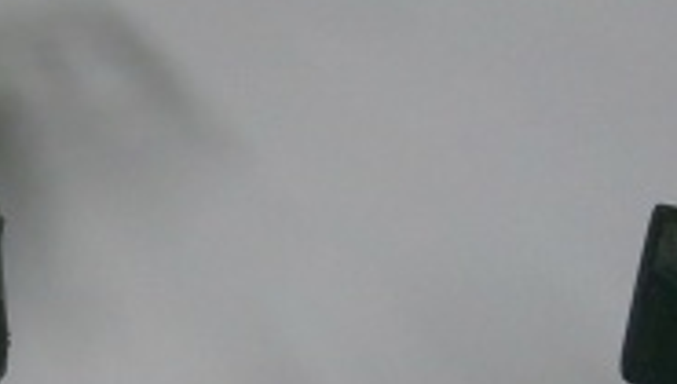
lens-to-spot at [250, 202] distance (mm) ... 311
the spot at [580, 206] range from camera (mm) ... 294
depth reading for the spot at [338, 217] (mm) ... 301
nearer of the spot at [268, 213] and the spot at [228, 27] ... spot at [268, 213]
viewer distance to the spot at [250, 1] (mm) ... 427
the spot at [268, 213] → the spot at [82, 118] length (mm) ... 119
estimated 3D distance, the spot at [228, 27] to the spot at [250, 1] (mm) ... 25
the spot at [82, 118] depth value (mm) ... 366
